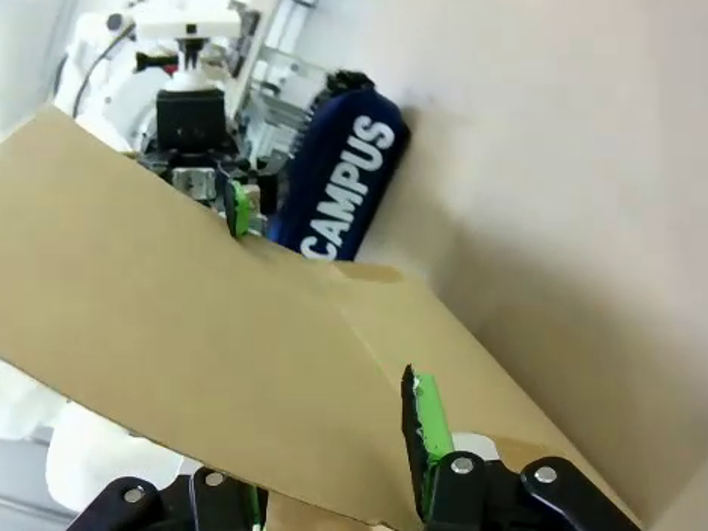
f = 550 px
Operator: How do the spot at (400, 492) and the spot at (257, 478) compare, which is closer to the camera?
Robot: The spot at (257, 478)
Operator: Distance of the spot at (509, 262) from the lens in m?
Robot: 0.345 meters
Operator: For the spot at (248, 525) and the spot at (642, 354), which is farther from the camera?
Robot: The spot at (642, 354)
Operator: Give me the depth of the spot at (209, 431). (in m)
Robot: 0.129 meters
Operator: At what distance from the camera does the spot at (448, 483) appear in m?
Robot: 0.114 meters
